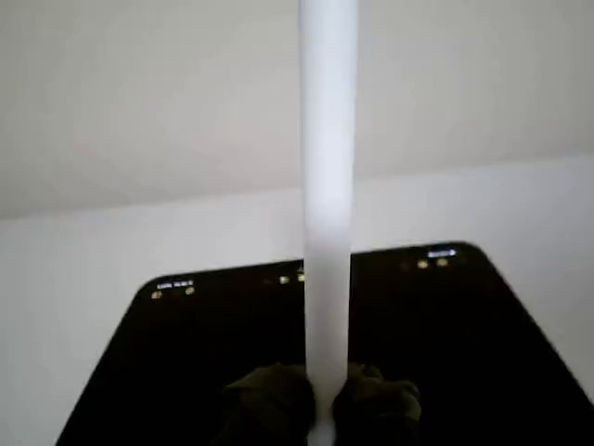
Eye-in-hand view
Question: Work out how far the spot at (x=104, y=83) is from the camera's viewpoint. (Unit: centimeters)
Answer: 40

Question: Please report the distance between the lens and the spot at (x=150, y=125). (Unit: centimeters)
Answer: 42

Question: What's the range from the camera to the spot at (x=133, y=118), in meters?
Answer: 0.41

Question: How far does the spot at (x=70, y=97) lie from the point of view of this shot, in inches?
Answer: 16

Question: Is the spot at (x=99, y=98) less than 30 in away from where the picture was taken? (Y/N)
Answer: Y

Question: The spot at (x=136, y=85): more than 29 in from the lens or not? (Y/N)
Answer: N

